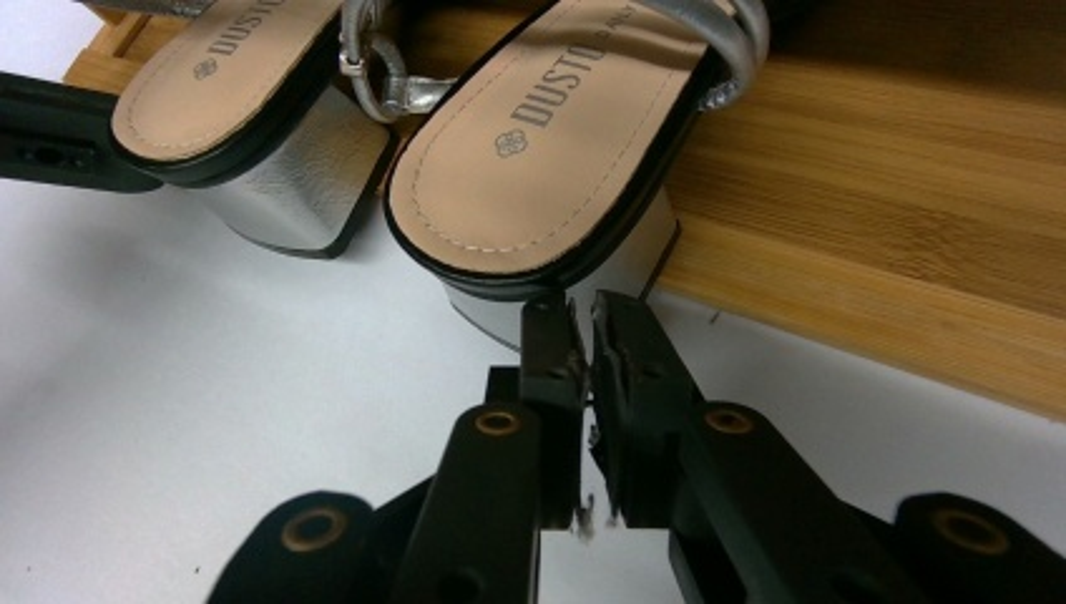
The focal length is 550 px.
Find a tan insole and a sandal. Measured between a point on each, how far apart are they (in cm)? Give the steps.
Tan insole: pixel (519, 159), depth: about 11.2 cm
Sandal: pixel (526, 207), depth: about 10.7 cm
Offset in the image plane: about 1.1 cm
Depth offset = 11.2 - 10.7 = 0.5 cm
Straight-line distance = sqrt(offset in the image plane^2 + depth offset^2) = sqrt(1.1^2 + 0.5^2) = 1.2 cm
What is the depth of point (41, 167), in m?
0.151
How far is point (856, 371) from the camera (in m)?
0.137
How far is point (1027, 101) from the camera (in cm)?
14.2
